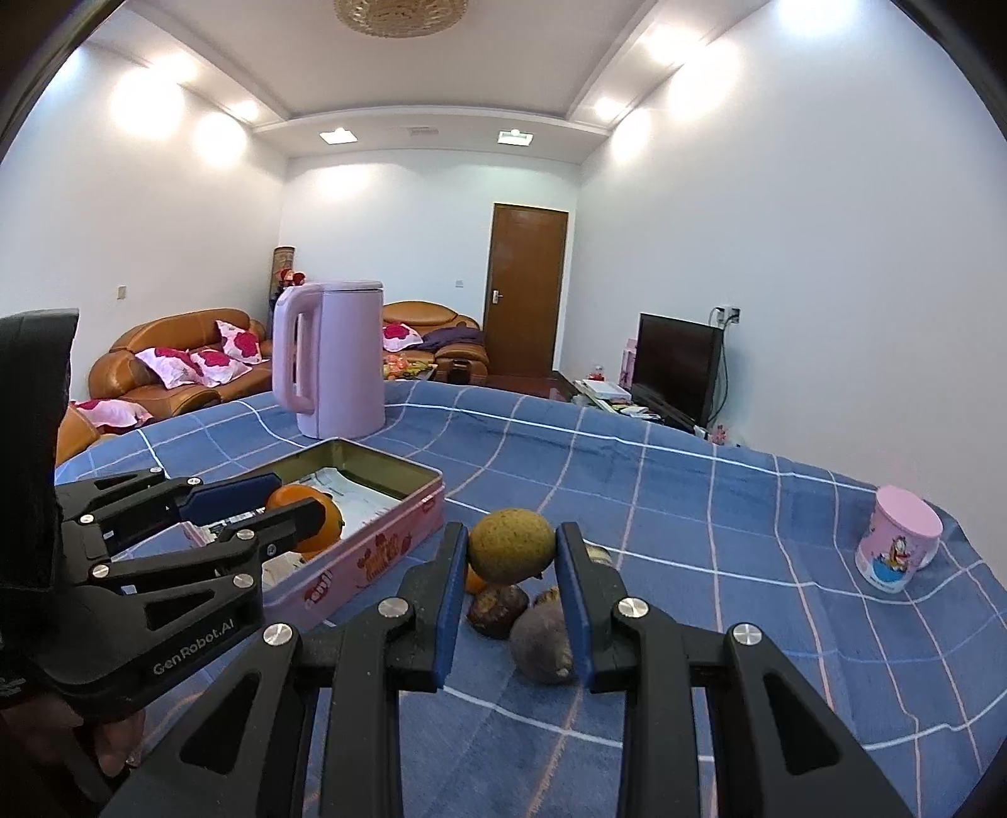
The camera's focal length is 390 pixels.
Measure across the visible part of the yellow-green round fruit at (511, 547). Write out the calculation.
Real span ≈ 2.3 cm
Edges: (511, 509), (511, 584)
Apparent span = 584 - 509 = 75 px
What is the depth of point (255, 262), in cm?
322.7
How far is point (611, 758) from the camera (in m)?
0.14
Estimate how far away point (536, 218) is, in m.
3.96
